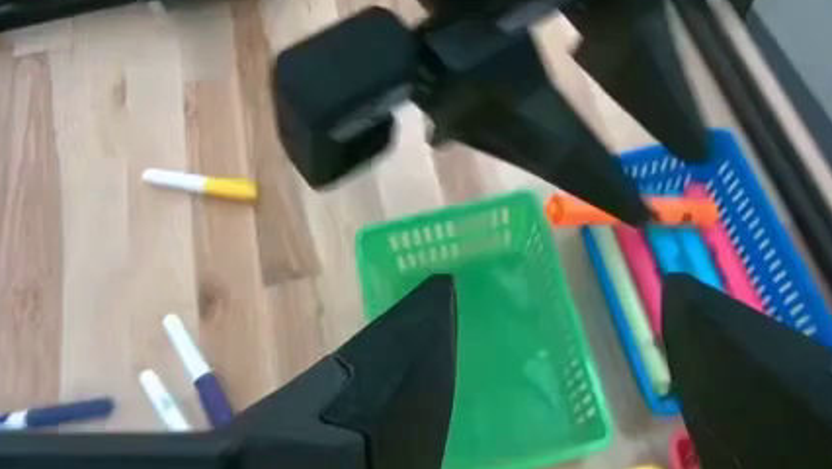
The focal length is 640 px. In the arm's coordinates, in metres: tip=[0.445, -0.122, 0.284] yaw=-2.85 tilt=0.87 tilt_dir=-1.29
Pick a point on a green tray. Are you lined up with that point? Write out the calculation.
Green tray: pixel (532, 423)
Spot straight below the gripper: (511, 462)
Error right in the picture: about 0.013 m
Error up in the picture: about 0.022 m
Picture right, in the arm's axes = (cos(yaw), sin(yaw)) = (cos(-2.85), sin(-2.85)) = (-0.958, -0.287)
Picture up, in the arm's axes = (-sin(yaw), cos(yaw)) = (0.287, -0.958)
Move = error right * picture right + error up * picture up = 0.013 * (-0.958, -0.287) + 0.022 * (0.287, -0.958) = (-0.006, -0.025) m
New position = tip + move = (0.445, -0.122) + (-0.006, -0.025) = (0.439, -0.147) m
Distance to move = sqrt((-0.006)^2 + (-0.025)^2) = 0.026 m
Lined up (within 0.02 m)? 0.026 >= 0.02, so no
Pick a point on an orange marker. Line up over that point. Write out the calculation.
Orange marker: pixel (676, 212)
Spot straight below the gripper: (511, 462)
Error right in the picture: about 0.102 m
Error up in the picture: about 0.138 m
Picture right, in the arm's axes = (cos(yaw), sin(yaw)) = (cos(-2.85), sin(-2.85)) = (-0.958, -0.287)
Picture up, in the arm's axes = (-sin(yaw), cos(yaw)) = (0.287, -0.958)
Move = error right * picture right + error up * picture up = 0.102 * (-0.958, -0.287) + 0.138 * (0.287, -0.958) = (-0.058, -0.161) m
New position = tip + move = (0.445, -0.122) + (-0.058, -0.161) = (0.387, -0.283) m
Distance to move = sqrt((-0.058)^2 + (-0.161)^2) = 0.171 m
Lined up before the move (within 0.02 m)? 0.171 >= 0.02, so no
